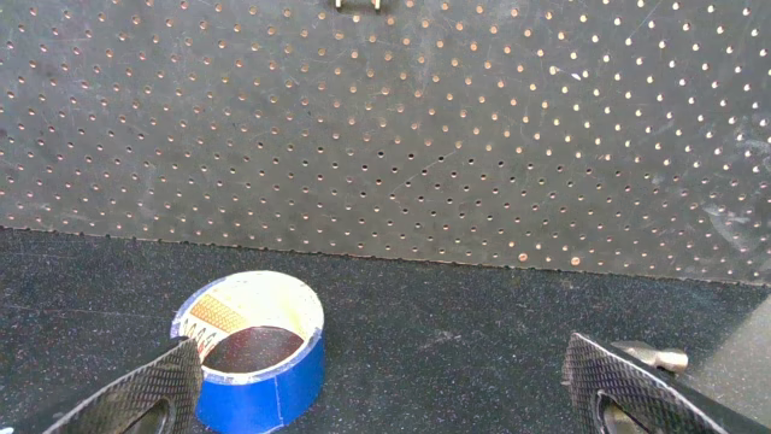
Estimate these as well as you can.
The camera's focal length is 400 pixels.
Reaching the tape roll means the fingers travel 2.8 in left, 4.4 in down and 2.6 in forward.
